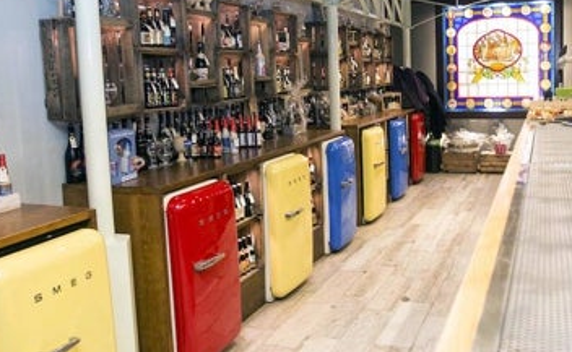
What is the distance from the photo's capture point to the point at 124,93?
3.54 meters

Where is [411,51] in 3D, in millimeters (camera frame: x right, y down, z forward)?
(2249, -2232, 10836)

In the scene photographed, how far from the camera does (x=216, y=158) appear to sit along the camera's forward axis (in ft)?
14.0

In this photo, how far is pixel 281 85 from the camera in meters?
5.65

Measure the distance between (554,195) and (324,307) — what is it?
2461mm

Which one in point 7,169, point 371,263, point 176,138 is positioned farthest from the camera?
point 371,263

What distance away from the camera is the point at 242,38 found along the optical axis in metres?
4.75

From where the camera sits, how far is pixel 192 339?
130 inches

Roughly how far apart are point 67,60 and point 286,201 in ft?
5.94

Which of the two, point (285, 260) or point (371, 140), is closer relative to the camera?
point (285, 260)

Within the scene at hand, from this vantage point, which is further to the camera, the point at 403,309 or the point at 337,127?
the point at 337,127

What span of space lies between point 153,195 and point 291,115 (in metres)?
2.66

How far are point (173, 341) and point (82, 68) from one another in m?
1.46

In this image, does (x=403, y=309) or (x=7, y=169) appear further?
(x=403, y=309)

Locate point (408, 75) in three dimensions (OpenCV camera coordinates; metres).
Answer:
(1.92, -1.58, 9.53)

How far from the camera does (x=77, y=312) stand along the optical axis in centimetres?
246

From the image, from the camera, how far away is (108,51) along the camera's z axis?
350cm

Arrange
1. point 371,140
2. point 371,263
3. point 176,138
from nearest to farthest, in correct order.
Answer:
point 176,138 < point 371,263 < point 371,140

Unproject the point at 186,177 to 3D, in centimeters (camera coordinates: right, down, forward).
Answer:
(-55, 1, 344)

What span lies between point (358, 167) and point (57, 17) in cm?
372

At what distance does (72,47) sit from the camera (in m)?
3.21

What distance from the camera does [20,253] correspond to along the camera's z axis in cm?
228

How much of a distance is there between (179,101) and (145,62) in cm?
33
